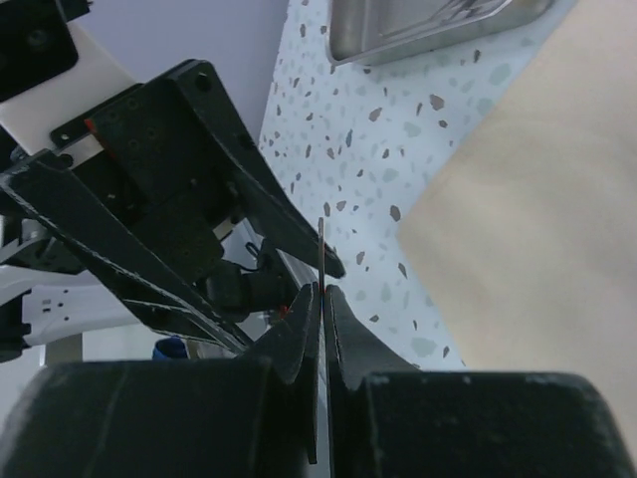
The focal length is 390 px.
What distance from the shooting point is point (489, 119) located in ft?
0.988

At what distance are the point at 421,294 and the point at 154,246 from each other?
10.19 inches

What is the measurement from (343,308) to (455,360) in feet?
0.891

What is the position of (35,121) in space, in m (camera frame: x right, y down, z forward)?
(-0.125, -0.053, 0.166)

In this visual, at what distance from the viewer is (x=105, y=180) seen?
0.184 m

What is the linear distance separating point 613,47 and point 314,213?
383mm

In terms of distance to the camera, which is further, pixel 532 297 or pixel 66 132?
pixel 532 297

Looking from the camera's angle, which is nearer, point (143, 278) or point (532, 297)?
point (143, 278)

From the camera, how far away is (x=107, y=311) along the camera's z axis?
47.8 centimetres

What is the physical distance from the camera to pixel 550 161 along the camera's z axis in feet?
0.859

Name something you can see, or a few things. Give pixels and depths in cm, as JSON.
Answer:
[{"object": "shiny rectangular metal tray", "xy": [398, 35], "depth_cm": 39.0}]

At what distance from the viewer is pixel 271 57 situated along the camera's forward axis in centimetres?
66.5

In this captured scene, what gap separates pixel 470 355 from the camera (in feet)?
1.072

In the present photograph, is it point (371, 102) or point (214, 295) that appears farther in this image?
point (214, 295)

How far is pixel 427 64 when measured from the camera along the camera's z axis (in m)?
0.360

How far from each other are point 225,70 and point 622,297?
0.642 metres

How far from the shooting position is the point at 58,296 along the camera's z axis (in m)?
0.456

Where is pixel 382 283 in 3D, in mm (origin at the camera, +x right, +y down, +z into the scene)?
(62, 42, 430)
